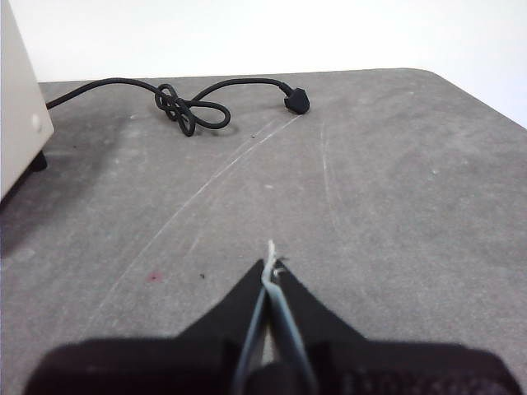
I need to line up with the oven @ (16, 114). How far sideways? 237 millimeters to the left
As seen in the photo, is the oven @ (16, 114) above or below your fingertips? above
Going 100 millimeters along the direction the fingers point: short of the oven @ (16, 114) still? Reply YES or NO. YES
